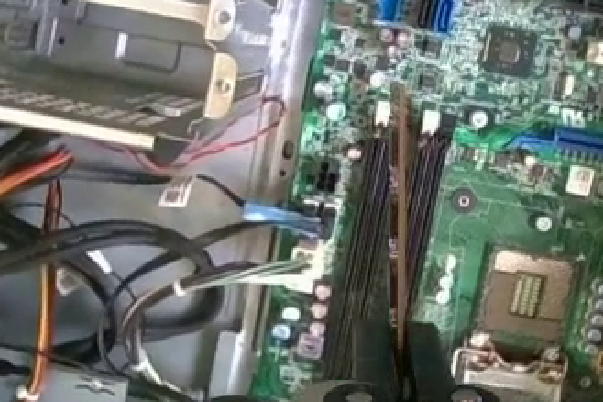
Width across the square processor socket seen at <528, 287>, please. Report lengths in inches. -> 1.6
